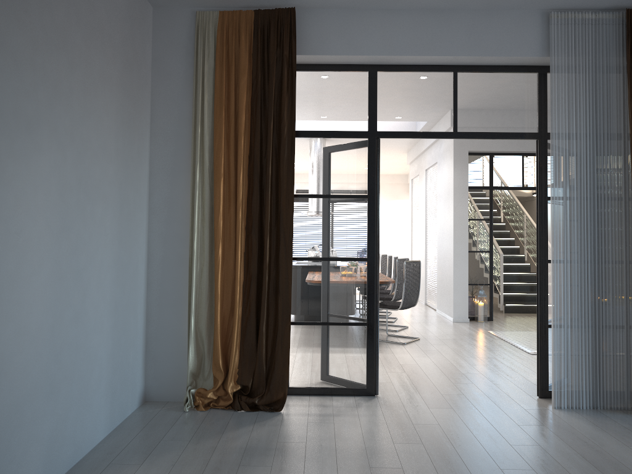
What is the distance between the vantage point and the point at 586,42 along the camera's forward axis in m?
4.24

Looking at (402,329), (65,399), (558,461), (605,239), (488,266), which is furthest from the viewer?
(488,266)

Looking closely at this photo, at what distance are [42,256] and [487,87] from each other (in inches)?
139

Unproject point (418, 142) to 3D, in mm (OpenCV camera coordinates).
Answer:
(2151, -1670, 11454)

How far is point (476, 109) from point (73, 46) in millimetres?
3042

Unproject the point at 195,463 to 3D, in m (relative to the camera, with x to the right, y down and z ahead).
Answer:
(-0.67, 1.34, 3.05)

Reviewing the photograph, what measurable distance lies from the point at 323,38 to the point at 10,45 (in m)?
2.47

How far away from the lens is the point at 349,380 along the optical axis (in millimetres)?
4425

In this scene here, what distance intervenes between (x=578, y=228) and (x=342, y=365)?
2.13 meters

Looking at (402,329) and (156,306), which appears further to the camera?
(402,329)

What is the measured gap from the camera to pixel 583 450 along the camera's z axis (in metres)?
3.29

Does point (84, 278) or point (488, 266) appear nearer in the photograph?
point (84, 278)

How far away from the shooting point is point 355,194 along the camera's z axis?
4475 mm

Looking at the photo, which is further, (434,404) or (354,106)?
(354,106)

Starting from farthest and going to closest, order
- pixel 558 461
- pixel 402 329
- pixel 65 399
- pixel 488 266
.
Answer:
pixel 488 266 → pixel 402 329 → pixel 558 461 → pixel 65 399

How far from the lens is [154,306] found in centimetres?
424

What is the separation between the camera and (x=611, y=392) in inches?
163

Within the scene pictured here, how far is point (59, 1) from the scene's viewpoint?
2.79 m

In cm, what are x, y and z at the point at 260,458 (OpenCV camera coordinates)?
(-32, 135, 313)

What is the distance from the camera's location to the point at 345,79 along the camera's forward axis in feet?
14.8

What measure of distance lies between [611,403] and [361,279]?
209 cm

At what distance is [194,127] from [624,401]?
389 centimetres

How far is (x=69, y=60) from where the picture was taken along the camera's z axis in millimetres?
2908
